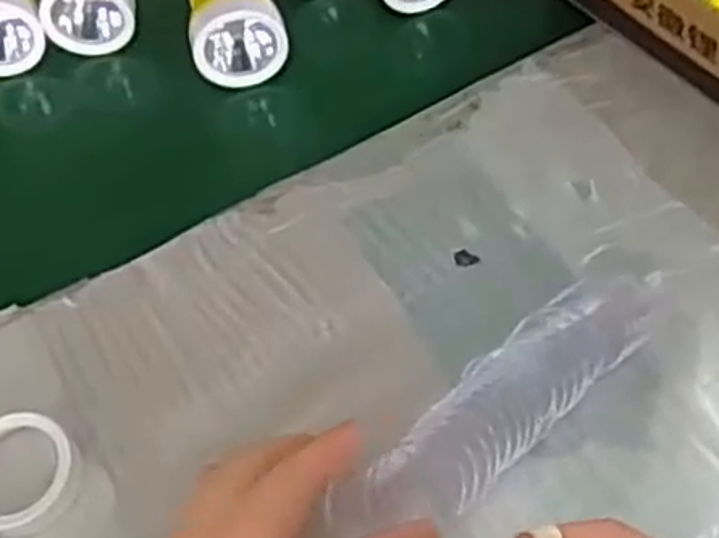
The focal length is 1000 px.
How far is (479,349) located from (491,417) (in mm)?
36

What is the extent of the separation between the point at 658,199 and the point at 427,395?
0.155m

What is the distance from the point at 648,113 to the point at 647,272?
0.096m

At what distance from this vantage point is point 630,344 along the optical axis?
455 mm

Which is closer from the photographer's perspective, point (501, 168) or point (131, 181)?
point (501, 168)

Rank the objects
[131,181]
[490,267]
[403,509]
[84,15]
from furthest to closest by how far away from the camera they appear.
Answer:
[131,181]
[84,15]
[490,267]
[403,509]

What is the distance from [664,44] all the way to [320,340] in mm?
237

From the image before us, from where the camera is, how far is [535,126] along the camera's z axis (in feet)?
1.710

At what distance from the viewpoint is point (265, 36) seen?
21.44 inches

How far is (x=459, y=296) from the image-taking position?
1.566 ft

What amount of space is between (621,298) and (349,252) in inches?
5.18

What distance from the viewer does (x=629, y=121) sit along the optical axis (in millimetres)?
517

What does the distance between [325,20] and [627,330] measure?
0.280 m

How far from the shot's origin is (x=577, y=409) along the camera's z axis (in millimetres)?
442

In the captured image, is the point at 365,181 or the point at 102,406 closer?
the point at 102,406

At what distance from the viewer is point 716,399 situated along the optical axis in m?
0.438

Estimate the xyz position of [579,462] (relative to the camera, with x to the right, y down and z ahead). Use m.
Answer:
(0.095, 0.084, 0.429)

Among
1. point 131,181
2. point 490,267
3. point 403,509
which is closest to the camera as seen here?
point 403,509

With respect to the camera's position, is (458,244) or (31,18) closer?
(458,244)

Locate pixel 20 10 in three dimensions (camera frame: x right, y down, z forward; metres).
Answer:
(-0.188, -0.143, 0.566)

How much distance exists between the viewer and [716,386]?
0.441 metres

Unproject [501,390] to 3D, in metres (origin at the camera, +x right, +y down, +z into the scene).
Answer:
(0.064, 0.054, 0.447)

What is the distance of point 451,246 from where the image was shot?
0.492m
